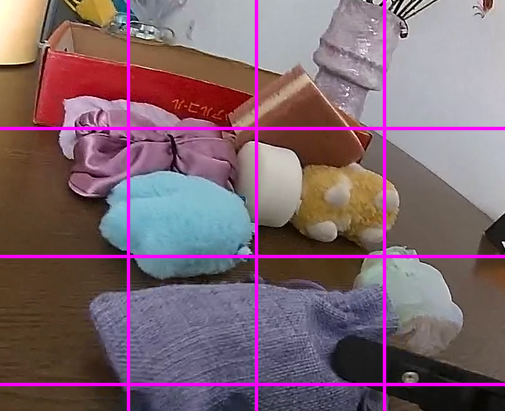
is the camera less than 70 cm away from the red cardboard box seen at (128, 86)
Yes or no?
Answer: yes
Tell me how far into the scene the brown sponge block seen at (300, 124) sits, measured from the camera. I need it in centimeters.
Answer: approx. 34.2 cm
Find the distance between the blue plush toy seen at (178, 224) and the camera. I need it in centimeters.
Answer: approx. 24.7 cm
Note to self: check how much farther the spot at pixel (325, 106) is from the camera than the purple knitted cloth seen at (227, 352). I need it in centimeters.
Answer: approx. 18.8 cm
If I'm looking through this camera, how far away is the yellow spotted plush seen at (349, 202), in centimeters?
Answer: approx. 36.0 cm
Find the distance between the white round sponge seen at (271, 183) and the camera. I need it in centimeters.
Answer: approx. 31.7 cm
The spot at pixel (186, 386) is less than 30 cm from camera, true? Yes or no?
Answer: yes
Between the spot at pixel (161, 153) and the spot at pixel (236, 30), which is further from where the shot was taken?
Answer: the spot at pixel (236, 30)
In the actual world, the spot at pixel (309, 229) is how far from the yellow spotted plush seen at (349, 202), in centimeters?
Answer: approx. 3.9 cm
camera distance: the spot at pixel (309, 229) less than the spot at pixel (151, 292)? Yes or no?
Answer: no
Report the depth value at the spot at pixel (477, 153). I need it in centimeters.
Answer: approx. 81.3 cm
